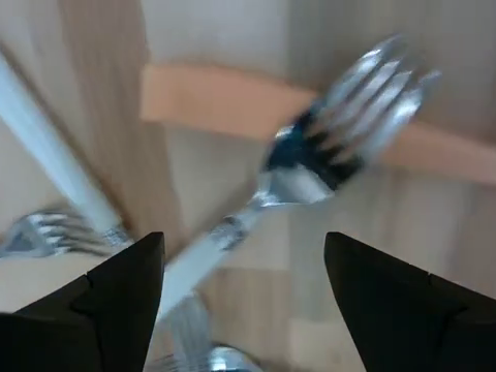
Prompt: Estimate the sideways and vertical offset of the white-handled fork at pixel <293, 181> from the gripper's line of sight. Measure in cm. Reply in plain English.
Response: Move the gripper 1.6cm to the right and 2.1cm up.

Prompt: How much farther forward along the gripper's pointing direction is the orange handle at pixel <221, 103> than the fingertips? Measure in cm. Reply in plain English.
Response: The orange handle at pixel <221, 103>: 1.5cm.

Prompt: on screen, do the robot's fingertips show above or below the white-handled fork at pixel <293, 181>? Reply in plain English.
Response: The robot's fingertips appear below the white-handled fork at pixel <293, 181> in the image.

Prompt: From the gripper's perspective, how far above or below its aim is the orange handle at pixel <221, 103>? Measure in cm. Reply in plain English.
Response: Should be 4.4cm up.

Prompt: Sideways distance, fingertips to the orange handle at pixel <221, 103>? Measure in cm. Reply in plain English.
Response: From here, 0.8cm to the left.

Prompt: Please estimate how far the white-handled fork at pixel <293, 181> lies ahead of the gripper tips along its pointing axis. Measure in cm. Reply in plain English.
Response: Roughly 0.6cm.

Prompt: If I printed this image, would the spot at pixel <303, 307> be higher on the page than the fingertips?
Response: No.

